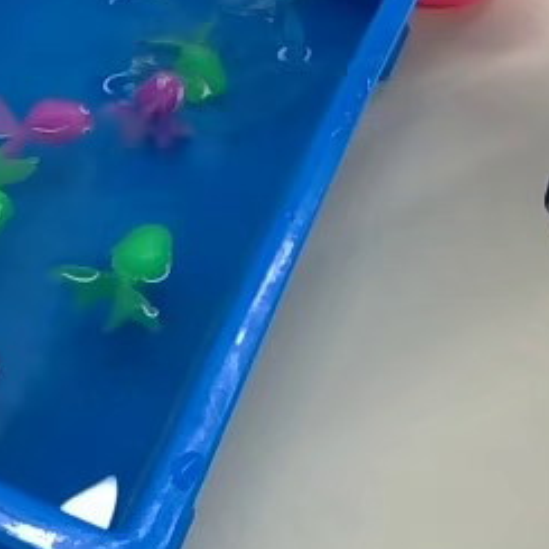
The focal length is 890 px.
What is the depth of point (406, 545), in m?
0.251
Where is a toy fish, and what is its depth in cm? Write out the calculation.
Location: (142, 258)
Opposite edges: (61, 277), (164, 277)
Size in pixels = 164 - 61 = 103 px
Physical size ≈ 3.2 cm
Depth = focal length × physical size / size in pixels = 890 × 3.2 / 103 = 27.7 cm
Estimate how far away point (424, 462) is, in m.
0.268
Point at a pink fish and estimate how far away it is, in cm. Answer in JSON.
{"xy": [57, 119], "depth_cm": 31.9}
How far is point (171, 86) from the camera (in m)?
0.334
